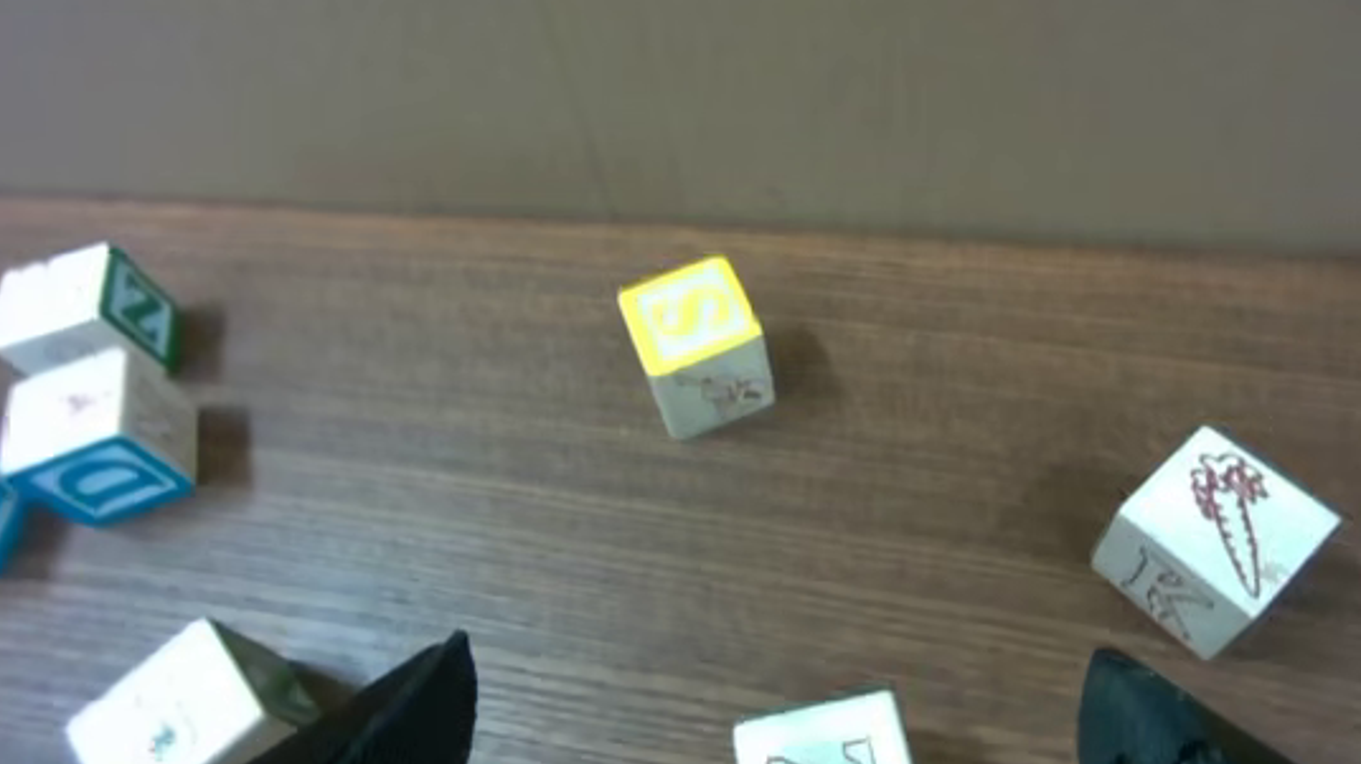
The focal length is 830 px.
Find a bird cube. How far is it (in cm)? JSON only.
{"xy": [1217, 529], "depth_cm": 15.9}
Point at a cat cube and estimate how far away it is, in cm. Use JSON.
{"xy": [100, 432], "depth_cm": 20.2}
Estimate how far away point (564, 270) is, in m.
0.260
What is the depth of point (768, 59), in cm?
21.3
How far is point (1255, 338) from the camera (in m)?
0.220
